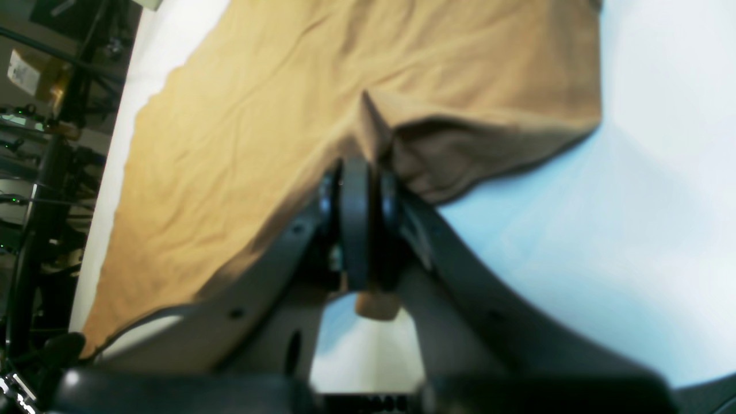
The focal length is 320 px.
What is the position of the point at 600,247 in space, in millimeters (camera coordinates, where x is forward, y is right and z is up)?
(111, 82, -14)

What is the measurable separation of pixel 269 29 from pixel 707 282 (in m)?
0.37

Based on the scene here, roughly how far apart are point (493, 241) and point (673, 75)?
8.5 cm

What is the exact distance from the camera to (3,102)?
2078 mm

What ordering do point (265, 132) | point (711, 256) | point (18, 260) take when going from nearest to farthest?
point (711, 256) < point (265, 132) < point (18, 260)

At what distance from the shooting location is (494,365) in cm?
4.9

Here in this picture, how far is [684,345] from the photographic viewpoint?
9.1cm

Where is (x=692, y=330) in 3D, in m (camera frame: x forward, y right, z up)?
(0.091, 0.095, -0.036)

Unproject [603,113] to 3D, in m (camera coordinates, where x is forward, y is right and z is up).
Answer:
(0.120, 0.090, 0.036)

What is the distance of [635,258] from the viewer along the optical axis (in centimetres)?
10.4

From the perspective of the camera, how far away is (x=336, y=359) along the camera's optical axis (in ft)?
0.57

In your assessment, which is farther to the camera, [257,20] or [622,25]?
[257,20]

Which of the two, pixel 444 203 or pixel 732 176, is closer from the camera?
pixel 732 176

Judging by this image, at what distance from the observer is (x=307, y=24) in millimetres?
274

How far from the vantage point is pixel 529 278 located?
124 mm

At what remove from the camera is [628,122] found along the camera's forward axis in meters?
0.11

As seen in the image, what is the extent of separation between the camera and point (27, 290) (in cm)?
66.9

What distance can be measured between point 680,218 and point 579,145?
4.0 cm

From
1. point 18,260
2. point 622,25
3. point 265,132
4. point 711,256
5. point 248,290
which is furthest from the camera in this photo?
point 18,260

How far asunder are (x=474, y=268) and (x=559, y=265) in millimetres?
68

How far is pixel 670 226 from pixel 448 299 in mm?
88

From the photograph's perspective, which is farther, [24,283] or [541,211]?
[24,283]

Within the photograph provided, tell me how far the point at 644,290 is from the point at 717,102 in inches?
2.55
